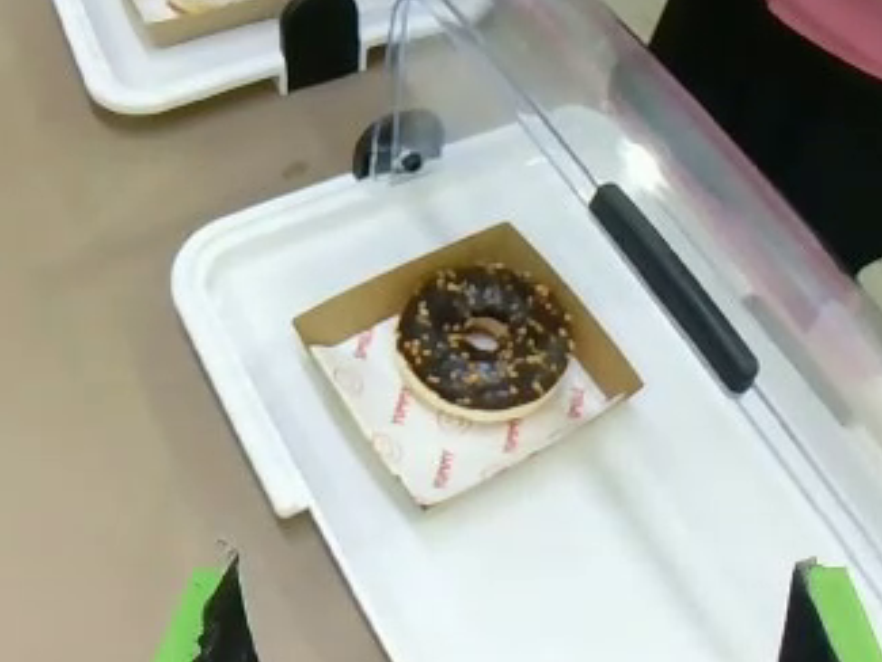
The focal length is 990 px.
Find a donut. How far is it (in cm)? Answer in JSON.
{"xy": [481, 335], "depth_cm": 52.4}
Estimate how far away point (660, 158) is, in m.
0.40
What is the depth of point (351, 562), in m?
0.46
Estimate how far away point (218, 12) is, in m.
0.64
